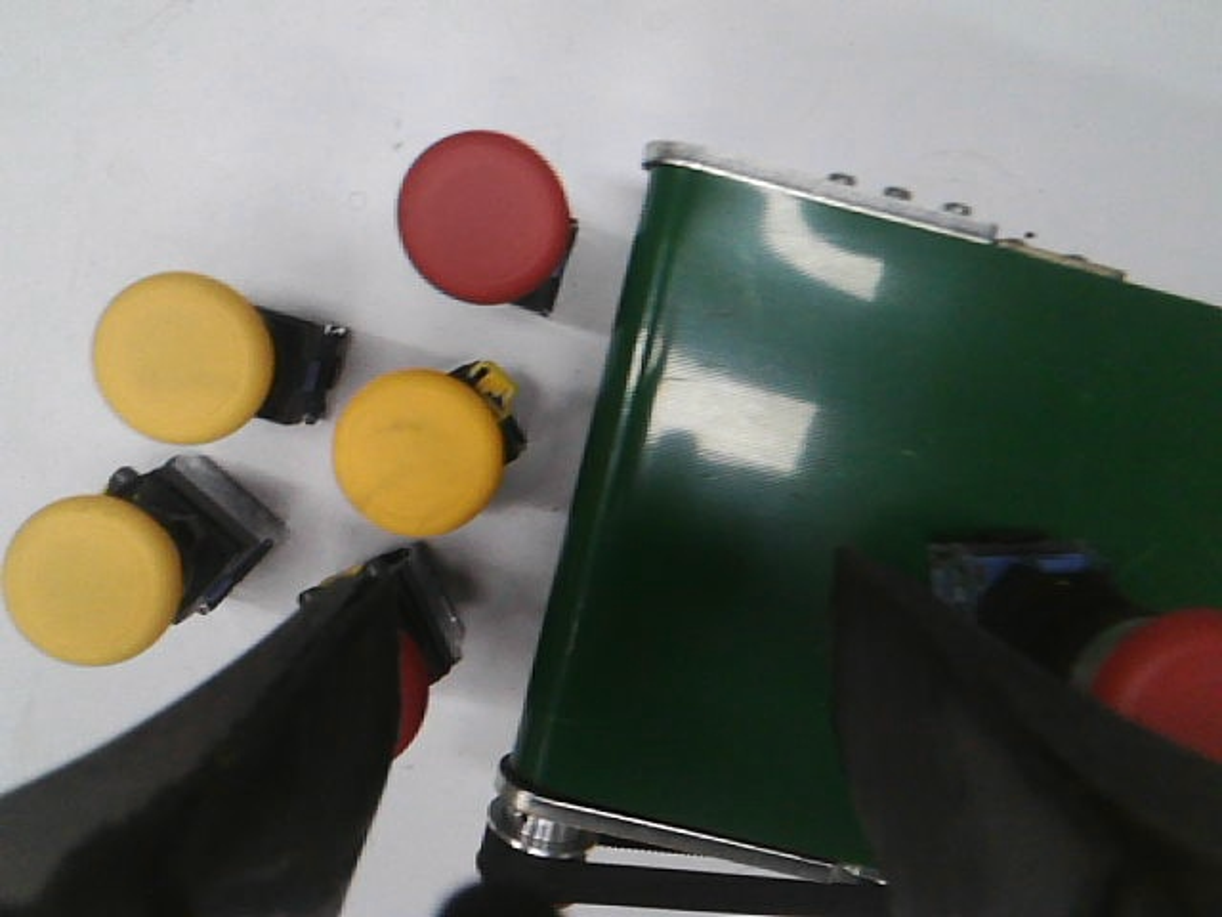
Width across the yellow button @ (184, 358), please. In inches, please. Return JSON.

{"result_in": 1.5}

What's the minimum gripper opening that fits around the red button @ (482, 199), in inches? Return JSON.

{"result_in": 1.5}

